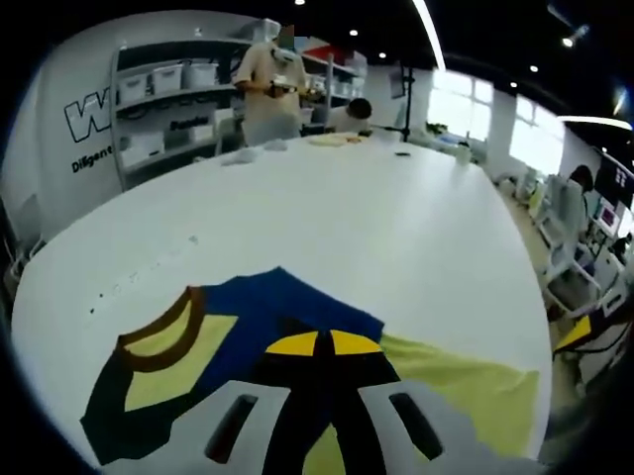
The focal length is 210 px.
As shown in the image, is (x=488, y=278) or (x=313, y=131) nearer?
(x=488, y=278)

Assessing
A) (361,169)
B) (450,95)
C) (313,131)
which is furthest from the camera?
(450,95)

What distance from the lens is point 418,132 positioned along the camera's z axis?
2612 millimetres

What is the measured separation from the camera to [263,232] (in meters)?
0.34

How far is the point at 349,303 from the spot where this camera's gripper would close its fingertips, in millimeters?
110

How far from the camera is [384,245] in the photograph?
318 millimetres

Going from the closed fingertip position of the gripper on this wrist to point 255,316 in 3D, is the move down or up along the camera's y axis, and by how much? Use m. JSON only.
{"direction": "down", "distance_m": 0.031}

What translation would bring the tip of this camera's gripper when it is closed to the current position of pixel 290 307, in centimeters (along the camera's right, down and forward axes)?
(-2.9, 2.3, 8.5)

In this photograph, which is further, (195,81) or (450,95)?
(450,95)

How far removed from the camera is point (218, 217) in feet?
1.22

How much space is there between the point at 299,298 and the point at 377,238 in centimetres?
17.4

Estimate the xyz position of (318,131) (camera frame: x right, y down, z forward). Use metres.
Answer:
(-0.050, -1.694, 3.073)

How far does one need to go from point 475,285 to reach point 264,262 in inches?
12.14

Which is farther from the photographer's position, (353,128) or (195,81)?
(353,128)

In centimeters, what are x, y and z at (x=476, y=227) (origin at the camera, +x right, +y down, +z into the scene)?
(36.0, -2.3, 39.2)

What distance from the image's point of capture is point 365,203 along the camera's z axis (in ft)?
1.46

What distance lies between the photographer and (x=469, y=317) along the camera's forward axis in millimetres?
201

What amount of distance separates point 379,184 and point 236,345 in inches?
20.45

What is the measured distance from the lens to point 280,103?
1130mm

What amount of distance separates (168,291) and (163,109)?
2480 mm

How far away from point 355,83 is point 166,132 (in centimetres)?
378.8

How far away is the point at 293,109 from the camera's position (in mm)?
1230

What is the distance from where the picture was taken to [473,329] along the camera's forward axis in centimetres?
18.6

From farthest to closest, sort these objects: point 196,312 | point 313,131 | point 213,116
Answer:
point 313,131, point 213,116, point 196,312

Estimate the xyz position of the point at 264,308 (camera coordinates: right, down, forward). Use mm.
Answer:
(-61, 75, 207)

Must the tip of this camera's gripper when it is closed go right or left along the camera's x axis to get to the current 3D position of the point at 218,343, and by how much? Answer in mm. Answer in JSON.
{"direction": "left", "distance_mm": 97}

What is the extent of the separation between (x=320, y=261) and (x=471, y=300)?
219mm
